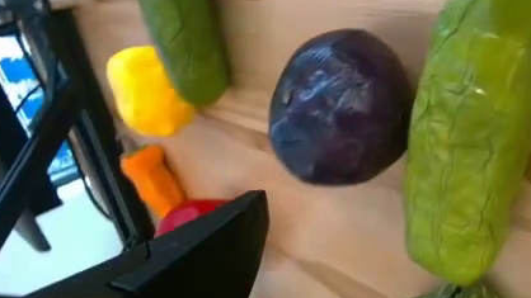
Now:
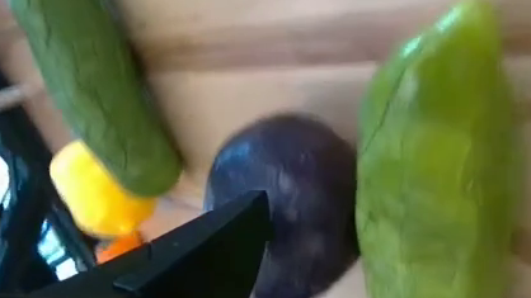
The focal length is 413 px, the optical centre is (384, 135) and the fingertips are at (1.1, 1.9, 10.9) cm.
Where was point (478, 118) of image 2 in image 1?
out of view
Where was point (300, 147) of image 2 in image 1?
[372, 53]
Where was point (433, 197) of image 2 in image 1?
[486, 92]
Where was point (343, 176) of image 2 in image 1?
[400, 88]
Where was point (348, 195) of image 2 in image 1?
[403, 101]
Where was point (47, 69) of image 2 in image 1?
out of view
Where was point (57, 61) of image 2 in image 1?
out of view
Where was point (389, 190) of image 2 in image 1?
[450, 85]
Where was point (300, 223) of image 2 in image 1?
[364, 113]
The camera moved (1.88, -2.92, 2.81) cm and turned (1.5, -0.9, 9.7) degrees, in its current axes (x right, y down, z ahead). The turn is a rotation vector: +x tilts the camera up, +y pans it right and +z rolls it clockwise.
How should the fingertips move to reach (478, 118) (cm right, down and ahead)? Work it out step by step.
Match in image 1: out of view, so can't triangulate
Depth ~ 9.0 cm
Right of the camera = (x - centre x) * depth / focal length = (478 - 384) * 9.0 / 413 = 2.0 cm
Down from the camera = (y - centre y) * depth / focal length = (118 - 135) * 9.0 / 413 = -0.4 cm
From the fingertips = (right, down, depth) - fingertips = (2.0, -0.4, 9.0) - (1.1, 1.9, 10.9) = (0.9, -2.3, -1.9) cm
If I closed now, would that point be between the fingertips? no
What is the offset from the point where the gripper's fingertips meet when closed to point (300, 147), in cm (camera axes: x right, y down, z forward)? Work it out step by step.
Match in image 1: (372, 53)
Lens distortion: small
With the camera's turn undone = (372, 53) rotated by (-1.5, 0.9, -9.7) degrees = (366, 67)
Shift in y = 67 - 147 = -80 px
Pixels from centre = 67 - 135 = -68 px
Depth = (focal length * move down - pixels from centre * move ahead) / shift = (413 * (-2.92) - (-68) * 2.81) / (-80) = (-1205.96 - (-191.08)) / (-80) = -1014.88 / (-80) = 12.7 cm
Right of the camera = (x - centre x) * depth / focal length = (300 - 384) * 12.7 / 413 = -2.6 cm
Down from the camera = (y - centre y) * depth / focal length = (147 - 135) * 12.7 / 413 = 0.4 cm
From the fingertips = (right, down, depth) - fingertips = (-2.6, 0.4, 12.7) - (1.1, 1.9, 10.9) = (-3.7, -1.5, 1.8) cm
If I closed now, would that point be between the fingertips? no
